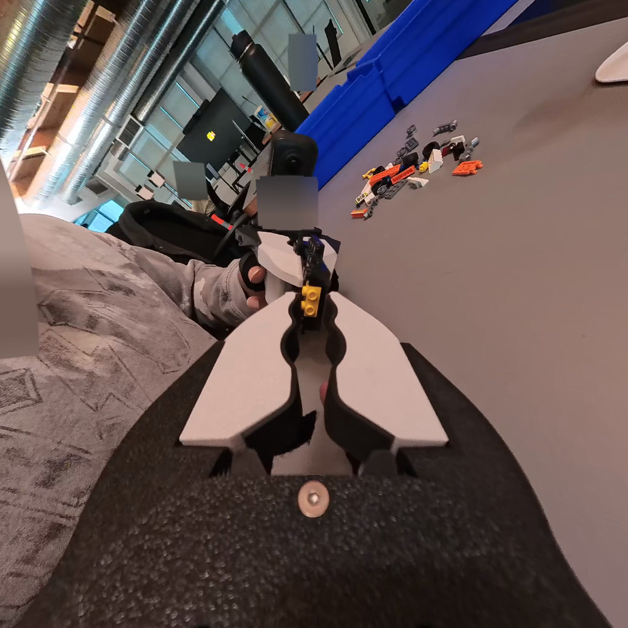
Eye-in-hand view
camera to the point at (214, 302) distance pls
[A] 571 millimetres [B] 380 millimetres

[B] 380 millimetres

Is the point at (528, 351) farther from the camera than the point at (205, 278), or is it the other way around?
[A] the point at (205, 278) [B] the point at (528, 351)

[A] the point at (205, 278)

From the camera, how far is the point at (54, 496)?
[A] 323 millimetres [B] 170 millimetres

[B] 170 millimetres

